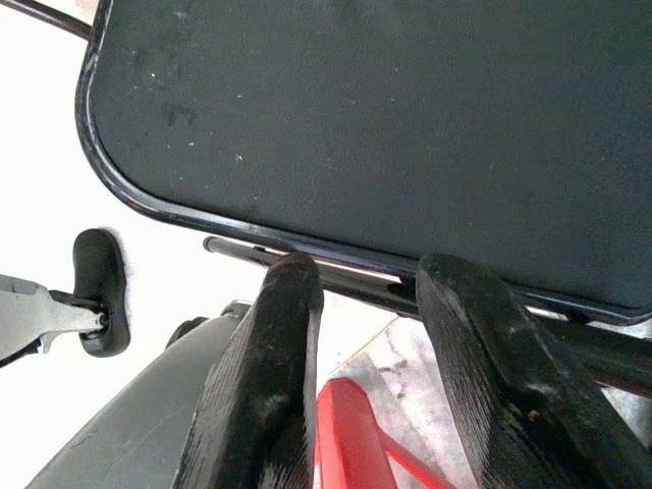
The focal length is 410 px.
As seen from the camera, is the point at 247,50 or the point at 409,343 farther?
the point at 409,343

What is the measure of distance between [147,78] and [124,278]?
1.587 ft

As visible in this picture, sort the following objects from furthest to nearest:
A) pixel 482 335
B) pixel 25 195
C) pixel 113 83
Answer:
pixel 25 195
pixel 113 83
pixel 482 335

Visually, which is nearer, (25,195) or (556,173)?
(556,173)

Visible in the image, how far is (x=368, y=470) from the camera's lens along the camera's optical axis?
0.447 m

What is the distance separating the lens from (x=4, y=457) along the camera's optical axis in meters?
0.636

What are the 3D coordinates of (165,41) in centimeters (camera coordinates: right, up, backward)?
(-8.9, 10.9, -22.5)

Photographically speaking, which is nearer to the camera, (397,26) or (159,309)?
(397,26)

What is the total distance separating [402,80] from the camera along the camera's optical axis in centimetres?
23.3

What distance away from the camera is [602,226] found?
0.247 metres

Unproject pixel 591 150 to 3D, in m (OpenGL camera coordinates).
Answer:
(0.159, 0.054, -0.244)

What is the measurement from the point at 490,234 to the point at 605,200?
0.247 feet

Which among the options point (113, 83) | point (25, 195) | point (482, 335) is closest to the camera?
point (482, 335)

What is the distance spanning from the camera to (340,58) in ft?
0.754

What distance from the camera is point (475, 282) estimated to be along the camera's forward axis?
0.076 metres

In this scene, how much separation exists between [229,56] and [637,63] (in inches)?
9.51

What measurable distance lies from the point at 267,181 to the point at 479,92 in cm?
13.3

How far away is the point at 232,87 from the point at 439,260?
0.594ft

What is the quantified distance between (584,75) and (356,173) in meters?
0.150

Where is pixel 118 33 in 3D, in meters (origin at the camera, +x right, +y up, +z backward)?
(-0.115, 0.114, -0.225)

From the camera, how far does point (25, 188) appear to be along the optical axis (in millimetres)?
626

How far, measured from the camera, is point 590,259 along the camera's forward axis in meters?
0.247

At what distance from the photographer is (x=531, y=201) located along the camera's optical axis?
9.53 inches
